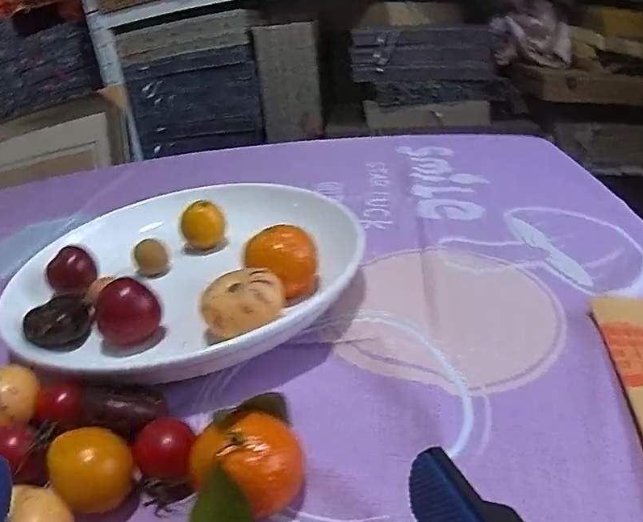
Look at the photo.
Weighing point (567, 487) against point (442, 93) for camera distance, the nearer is point (567, 487).
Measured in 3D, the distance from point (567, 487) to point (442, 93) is 1260 millimetres.
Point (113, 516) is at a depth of 181 millimetres.
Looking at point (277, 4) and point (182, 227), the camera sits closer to point (182, 227).
